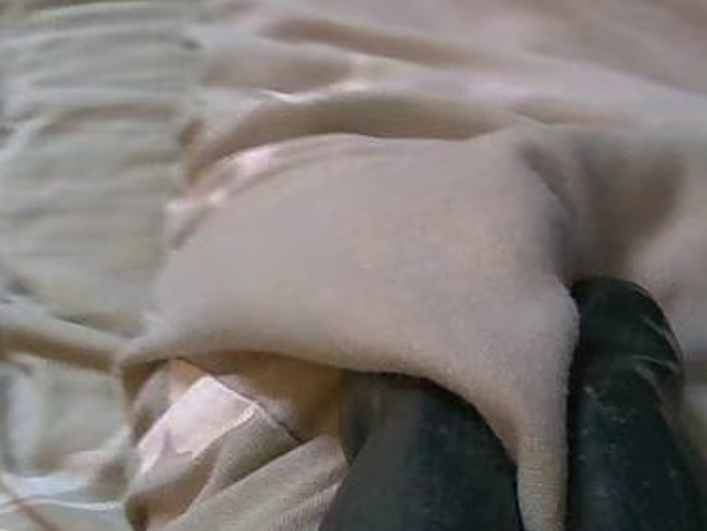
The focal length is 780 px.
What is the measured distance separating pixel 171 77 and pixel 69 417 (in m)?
0.19

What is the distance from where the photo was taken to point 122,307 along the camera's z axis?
358 mm

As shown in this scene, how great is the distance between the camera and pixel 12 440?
0.33 m

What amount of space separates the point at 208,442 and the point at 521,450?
78mm

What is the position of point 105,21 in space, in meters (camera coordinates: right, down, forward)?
(-0.134, -0.133, 0.444)

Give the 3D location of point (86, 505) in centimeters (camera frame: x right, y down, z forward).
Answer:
(-10.5, 9.6, 31.4)

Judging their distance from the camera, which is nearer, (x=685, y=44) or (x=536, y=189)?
(x=536, y=189)

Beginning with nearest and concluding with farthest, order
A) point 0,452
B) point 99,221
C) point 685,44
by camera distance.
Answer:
point 685,44 < point 0,452 < point 99,221

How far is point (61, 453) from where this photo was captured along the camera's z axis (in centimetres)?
32.6

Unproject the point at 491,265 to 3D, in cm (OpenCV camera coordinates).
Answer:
(1.4, 0.0, 7.7)

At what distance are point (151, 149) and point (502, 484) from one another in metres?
0.37

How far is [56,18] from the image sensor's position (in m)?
0.45

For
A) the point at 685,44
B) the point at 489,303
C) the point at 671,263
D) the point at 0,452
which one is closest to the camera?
the point at 489,303

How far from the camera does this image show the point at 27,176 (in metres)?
0.40

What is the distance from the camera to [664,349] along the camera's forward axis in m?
0.07

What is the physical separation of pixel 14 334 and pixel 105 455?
0.08m

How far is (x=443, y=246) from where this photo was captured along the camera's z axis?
0.08 m

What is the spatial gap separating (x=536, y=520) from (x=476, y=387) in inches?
0.50

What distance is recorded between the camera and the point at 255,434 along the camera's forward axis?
4.67 inches

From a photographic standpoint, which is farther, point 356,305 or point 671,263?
point 671,263

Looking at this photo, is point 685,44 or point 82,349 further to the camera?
point 82,349

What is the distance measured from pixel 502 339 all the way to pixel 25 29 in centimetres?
44.3

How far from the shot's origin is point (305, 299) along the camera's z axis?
0.315 ft
